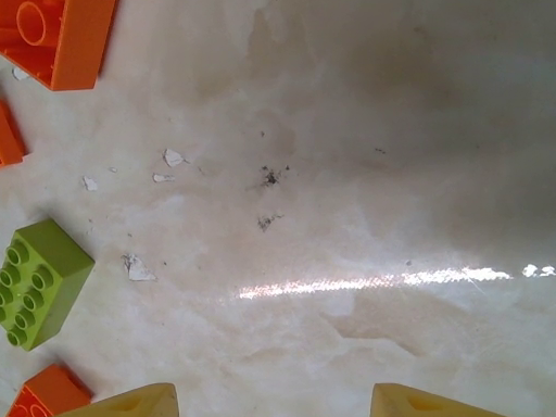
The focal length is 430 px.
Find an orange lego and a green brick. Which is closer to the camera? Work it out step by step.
Orange lego: pixel (50, 21), depth: about 13.9 cm
Green brick: pixel (43, 275), depth: about 18.5 cm
Depths: 13.9 < 18.5
Answer: orange lego
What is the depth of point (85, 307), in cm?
21.7
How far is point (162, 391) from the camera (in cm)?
8.4
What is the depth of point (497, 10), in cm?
10.6
